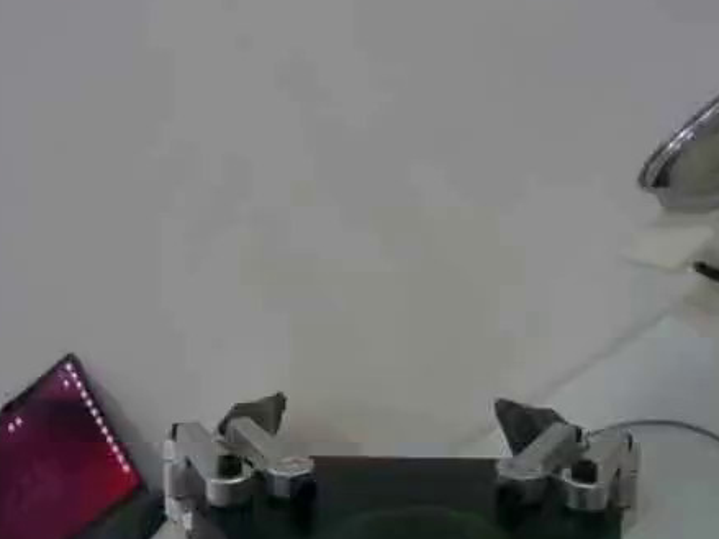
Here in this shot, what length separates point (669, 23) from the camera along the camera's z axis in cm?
60.1

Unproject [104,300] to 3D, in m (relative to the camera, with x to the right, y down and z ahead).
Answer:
(-0.383, 0.047, 0.810)

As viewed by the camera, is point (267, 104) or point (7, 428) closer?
point (267, 104)

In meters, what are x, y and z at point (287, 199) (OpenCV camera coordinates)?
(-0.096, -0.094, 0.725)

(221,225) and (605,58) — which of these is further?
(221,225)

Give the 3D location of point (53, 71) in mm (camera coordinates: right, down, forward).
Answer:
(-423, -274, 747)

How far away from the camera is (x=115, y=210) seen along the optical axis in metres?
0.775

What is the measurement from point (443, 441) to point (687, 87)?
1.783ft

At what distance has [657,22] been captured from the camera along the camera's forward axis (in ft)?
1.977

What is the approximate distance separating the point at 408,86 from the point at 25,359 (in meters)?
0.723

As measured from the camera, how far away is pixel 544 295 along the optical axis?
69.4 cm

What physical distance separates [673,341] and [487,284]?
0.224 meters

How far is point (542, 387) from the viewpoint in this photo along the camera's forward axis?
2.371ft

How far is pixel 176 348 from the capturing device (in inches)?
31.77

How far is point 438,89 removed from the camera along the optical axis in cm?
65.9

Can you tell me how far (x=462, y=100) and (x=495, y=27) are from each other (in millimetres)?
90

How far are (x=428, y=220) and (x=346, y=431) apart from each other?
332 millimetres

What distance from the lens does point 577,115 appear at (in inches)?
25.12

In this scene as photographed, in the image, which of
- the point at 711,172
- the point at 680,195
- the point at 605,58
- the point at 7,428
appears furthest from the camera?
the point at 7,428

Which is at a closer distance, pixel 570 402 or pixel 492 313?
pixel 570 402

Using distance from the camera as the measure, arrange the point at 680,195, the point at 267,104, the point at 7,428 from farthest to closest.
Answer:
the point at 7,428 > the point at 267,104 > the point at 680,195

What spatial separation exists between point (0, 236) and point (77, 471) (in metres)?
0.379

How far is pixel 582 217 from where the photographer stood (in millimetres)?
664
